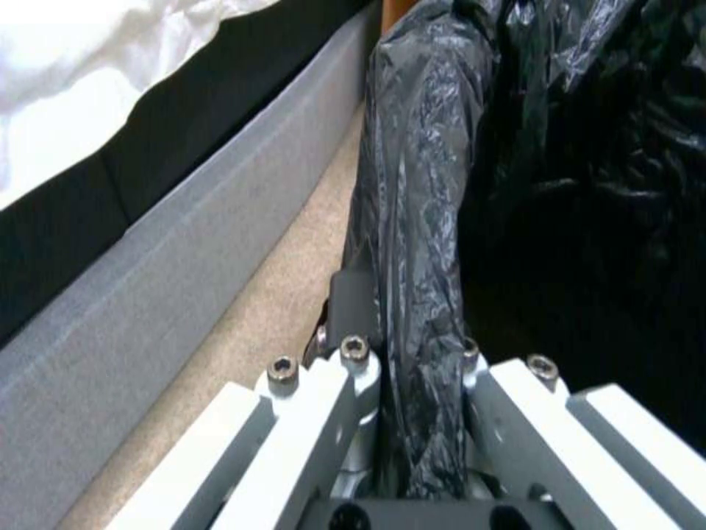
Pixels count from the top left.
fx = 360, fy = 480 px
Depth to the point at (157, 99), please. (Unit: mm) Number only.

414

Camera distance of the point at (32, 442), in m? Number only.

0.350

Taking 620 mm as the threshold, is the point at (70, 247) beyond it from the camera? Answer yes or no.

no

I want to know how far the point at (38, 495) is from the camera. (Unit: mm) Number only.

371

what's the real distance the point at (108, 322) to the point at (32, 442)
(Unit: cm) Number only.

10.5

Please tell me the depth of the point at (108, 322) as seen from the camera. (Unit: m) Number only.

0.395

